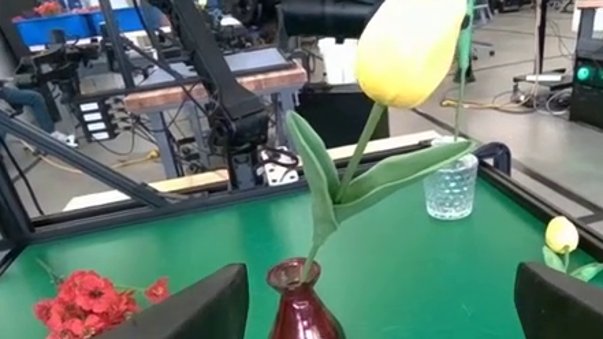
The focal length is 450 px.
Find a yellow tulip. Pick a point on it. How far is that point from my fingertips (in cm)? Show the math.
Where the fingertips would meet: at (377, 288), depth ~ 10.9 cm
Yellow tulip: at (408, 41), depth ~ 15.7 cm
Ahead = object depth - fingertip depth = 15.7 - 10.9 = 4.8 cm
Right of the fingertips ~ 1.6 cm
Down from the fingertips ~ -7.9 cm
Total distance = sqrt(ahead**2 + right**2 + down**2) = sqrt(4.8**2 + 1.6**2 + (-7.9)**2) = 9.4 cm
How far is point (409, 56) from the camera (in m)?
0.159
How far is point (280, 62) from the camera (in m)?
2.136
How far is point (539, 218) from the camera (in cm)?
56.8
